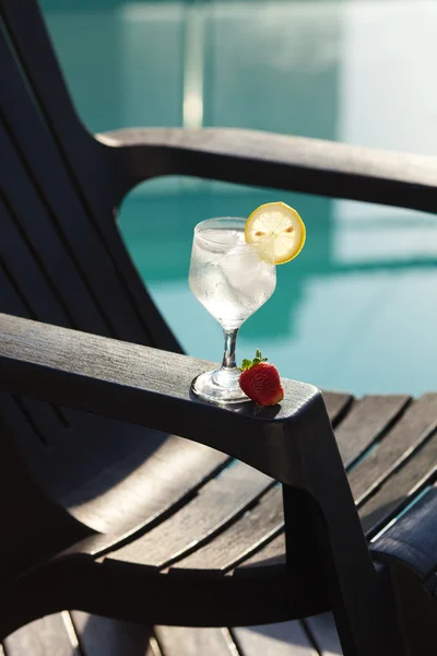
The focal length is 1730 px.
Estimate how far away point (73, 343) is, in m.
1.500
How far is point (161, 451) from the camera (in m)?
1.909
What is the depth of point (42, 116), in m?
2.023
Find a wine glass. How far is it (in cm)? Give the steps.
Location: (228, 293)
Opposite edges: (222, 402), (231, 217)
Size in pixels = √((231 - 222)² + (402 - 217)²) = 185 px
Physical size ≈ 15.6 cm
Depth = focal length × physical size / size in pixels = 1730 × 15.6 / 185 = 145.9 cm
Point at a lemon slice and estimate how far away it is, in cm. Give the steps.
Location: (276, 230)
Opposite edges: (254, 211), (300, 249)
Size in pixels = √((300 - 254)² + (249 - 211)²) = 60 px
Physical size ≈ 5.2 cm
Depth = focal length × physical size / size in pixels = 1730 × 5.2 / 60 = 149.9 cm
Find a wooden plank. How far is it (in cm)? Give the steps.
Location: (271, 502)
Opposite edges: (205, 567), (406, 397)
Size in pixels = √((406 - 205)² + (567 - 397)²) = 263 px
Physical size ≈ 26.0 cm
Depth = focal length × physical size / size in pixels = 1730 × 26.0 / 263 = 171.0 cm
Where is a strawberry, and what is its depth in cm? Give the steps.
Location: (261, 381)
Opposite edges: (248, 360), (273, 405)
Size in pixels = √((273 - 248)² + (405 - 360)²) = 51 px
Physical size ≈ 4.1 cm
Depth = focal length × physical size / size in pixels = 1730 × 4.1 / 51 = 139.1 cm
